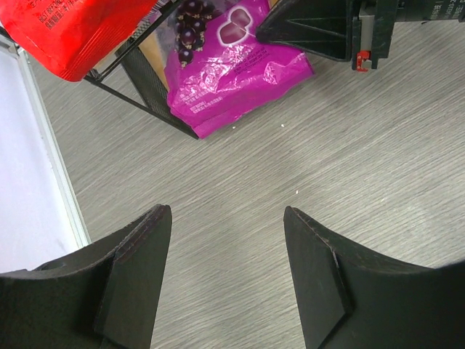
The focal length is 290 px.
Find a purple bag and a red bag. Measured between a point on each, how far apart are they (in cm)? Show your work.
Purple bag: pixel (233, 74), depth: about 24.9 cm
Red bag: pixel (68, 34), depth: about 14.0 cm
Difference in the image plane: about 8.4 cm
Depth difference = 24.9 - 14.0 = 10.9 cm
Straight-line distance = sqrt(difference in the image plane^2 + depth difference^2) = sqrt(8.4^2 + 10.9^2) = 13.8 cm
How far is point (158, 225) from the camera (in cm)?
12.2
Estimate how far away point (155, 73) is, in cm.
35.2
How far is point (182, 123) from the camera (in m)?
0.302
